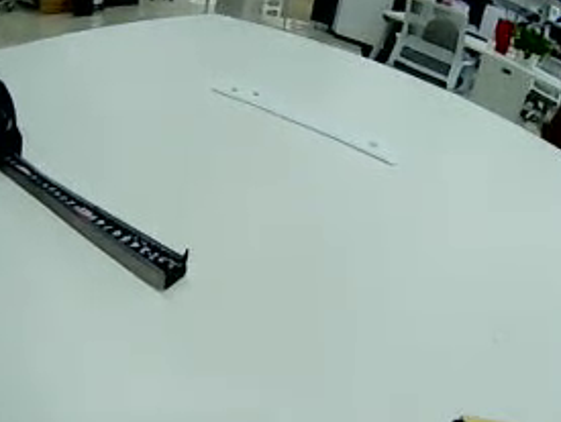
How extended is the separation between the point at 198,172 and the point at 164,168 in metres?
0.036

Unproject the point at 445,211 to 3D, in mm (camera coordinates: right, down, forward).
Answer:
(206, -1, 509)

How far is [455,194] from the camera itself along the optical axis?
1.817 feet

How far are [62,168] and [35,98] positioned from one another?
0.208 metres

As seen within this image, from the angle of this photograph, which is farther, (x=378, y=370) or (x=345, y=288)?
(x=345, y=288)

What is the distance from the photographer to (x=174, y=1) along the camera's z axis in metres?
4.893

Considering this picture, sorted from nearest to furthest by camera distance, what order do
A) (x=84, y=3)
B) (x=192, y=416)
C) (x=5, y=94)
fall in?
(x=192, y=416) → (x=5, y=94) → (x=84, y=3)

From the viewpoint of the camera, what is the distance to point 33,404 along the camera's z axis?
0.199 metres

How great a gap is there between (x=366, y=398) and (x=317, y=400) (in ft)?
0.116

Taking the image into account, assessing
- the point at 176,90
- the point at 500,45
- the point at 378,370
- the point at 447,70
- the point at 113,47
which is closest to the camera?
the point at 378,370

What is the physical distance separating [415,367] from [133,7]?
5156 millimetres

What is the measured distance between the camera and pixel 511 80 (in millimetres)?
2801

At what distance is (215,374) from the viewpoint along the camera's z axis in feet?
0.835

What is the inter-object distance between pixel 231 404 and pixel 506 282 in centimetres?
33.1

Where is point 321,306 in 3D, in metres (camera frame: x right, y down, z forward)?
(0.033, 0.073, 0.327)

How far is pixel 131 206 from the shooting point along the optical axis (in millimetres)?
370

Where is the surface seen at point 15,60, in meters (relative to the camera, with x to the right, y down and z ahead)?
(-0.467, -0.285, 0.645)

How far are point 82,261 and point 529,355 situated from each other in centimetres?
39.7

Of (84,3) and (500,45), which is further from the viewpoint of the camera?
(84,3)

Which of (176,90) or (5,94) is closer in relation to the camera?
(5,94)

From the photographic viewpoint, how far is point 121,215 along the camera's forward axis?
359 millimetres

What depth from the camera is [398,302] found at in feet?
1.157

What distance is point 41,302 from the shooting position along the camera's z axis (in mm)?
259
